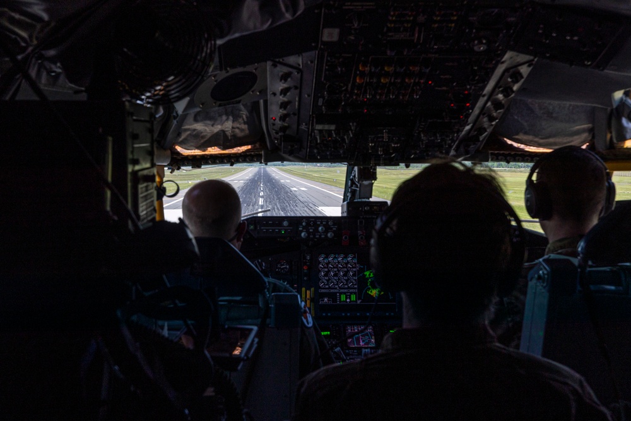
Input: Which of the headset at x=395, y=245 and the headset ear cup at x=537, y=200 is at the front, depth-wise?
Output: The headset is nearer the lens.
Input: distance camera pixel x=459, y=332
Output: I'd say 0.825 meters.
Input: Which is the far one, pixel x=126, y=332 or pixel x=469, y=44?
Output: Probably pixel x=469, y=44.
Input: How far off is pixel x=385, y=91 from whoever took this picture?
Output: It's 1.853 meters away.
Input: Say how far pixel x=126, y=332 is from the headset at x=395, y=245.
Output: My estimate is 0.386 meters.
Input: Quick check: how far is pixel x=469, y=44 from the headset ear cup at x=537, y=200?
Output: That's roughly 0.506 meters.
